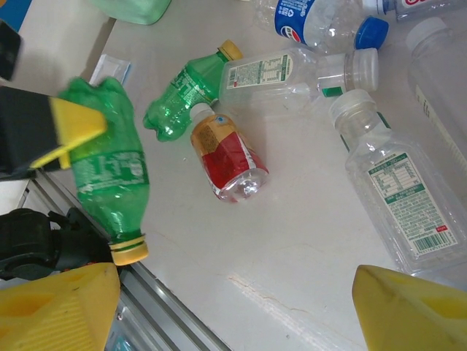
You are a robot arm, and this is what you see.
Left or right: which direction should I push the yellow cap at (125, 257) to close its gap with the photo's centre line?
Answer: Right
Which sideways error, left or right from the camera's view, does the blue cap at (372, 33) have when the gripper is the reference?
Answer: Right
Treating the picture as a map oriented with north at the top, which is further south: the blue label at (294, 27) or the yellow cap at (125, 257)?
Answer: The yellow cap
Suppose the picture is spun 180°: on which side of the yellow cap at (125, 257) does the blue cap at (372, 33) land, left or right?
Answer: Left
